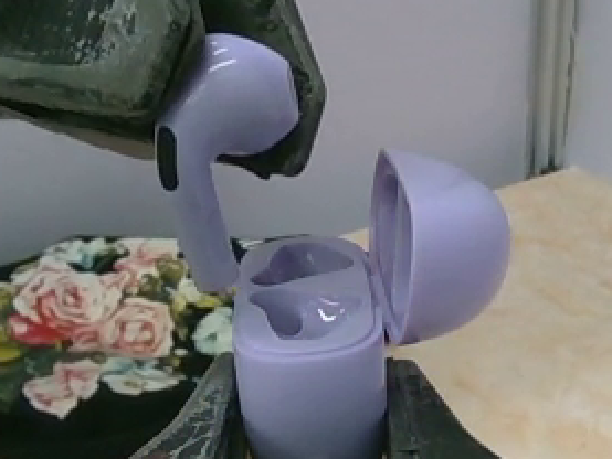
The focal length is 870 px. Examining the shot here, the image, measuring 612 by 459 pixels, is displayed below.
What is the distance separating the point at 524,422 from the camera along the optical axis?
1.836ft

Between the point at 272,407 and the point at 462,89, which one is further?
the point at 462,89

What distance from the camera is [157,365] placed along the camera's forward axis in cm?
59.7

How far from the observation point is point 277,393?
11.1 centimetres

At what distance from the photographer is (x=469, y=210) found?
4.48 inches

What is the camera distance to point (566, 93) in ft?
3.018

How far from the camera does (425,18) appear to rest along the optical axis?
2.739 feet

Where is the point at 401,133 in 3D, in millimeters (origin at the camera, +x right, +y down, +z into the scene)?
(97, -96, 874)

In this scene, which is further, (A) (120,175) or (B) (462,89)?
(B) (462,89)

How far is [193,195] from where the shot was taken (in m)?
0.105

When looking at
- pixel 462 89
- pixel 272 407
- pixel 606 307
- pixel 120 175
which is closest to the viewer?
pixel 272 407

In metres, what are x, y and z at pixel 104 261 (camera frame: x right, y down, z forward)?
(-0.155, 0.025, 0.680)

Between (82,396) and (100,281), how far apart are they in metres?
0.131

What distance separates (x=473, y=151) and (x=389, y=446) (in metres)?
0.832

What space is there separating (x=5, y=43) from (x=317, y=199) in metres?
0.734

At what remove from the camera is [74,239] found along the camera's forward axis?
0.712 meters

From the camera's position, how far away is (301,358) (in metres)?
0.109

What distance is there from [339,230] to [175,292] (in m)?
0.278

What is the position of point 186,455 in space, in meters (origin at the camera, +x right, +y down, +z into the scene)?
(-0.014, 0.026, 0.100)

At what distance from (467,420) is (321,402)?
0.480 metres

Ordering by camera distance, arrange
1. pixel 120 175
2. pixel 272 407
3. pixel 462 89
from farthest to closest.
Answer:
pixel 462 89
pixel 120 175
pixel 272 407

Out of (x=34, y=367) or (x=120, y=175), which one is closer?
(x=34, y=367)
